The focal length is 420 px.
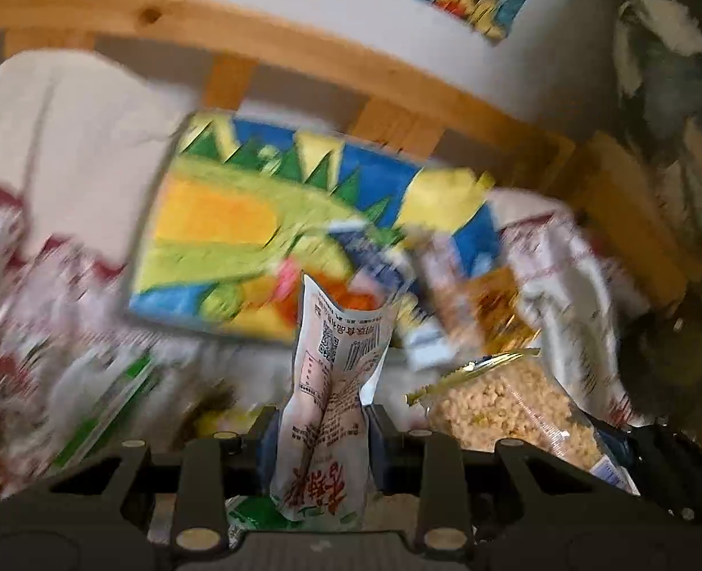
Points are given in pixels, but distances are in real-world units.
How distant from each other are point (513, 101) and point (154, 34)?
0.522 meters

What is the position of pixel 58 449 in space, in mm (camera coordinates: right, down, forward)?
(-184, 101, 204)

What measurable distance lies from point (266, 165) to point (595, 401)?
43.1 centimetres

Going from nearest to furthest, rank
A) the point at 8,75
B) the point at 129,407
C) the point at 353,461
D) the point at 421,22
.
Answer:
the point at 353,461
the point at 129,407
the point at 8,75
the point at 421,22

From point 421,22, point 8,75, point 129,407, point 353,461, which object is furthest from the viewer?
point 421,22

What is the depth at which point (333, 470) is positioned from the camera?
0.139 meters

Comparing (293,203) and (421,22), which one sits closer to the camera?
(293,203)

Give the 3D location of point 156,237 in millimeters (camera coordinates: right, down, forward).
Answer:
(-171, -45, 344)

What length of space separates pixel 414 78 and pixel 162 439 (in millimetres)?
469

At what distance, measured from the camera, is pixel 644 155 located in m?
0.477

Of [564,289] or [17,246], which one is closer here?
[17,246]

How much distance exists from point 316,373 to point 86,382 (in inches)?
7.48

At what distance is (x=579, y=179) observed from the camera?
1.969 feet

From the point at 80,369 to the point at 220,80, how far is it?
1.130 ft

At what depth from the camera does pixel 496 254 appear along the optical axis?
44.7 cm

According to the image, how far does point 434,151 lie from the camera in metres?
0.578

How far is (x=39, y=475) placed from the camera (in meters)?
0.186

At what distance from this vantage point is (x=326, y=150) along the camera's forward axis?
1.507ft

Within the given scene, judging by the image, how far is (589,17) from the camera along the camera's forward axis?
1.602 ft

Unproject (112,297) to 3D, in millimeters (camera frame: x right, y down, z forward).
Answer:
(-189, 7, 296)

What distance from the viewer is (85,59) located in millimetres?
327

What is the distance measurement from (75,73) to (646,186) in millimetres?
735

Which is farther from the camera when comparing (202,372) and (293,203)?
(293,203)
